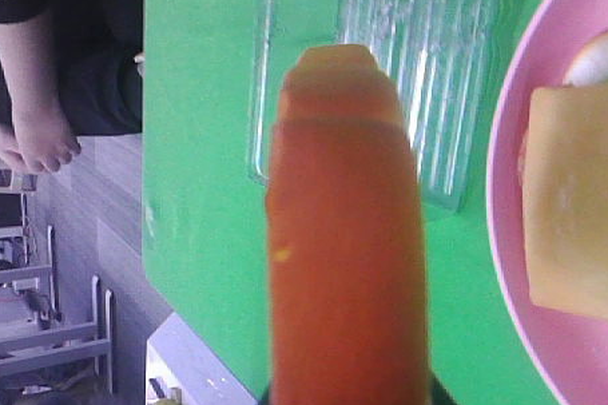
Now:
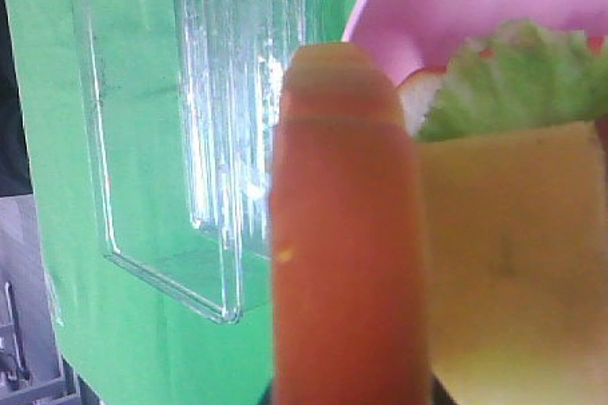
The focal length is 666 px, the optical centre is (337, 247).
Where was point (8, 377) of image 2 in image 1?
[41, 316]
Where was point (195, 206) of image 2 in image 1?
hidden
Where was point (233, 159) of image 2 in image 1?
hidden
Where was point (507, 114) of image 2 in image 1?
out of view
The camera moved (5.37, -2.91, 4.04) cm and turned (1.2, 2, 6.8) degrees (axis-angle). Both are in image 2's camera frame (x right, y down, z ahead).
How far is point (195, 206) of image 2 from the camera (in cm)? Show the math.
In image 1: hidden, so can't triangulate
Depth ≈ 36.7 cm
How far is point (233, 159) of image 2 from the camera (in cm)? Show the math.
In image 1: hidden, so can't triangulate
Depth ≈ 32.6 cm
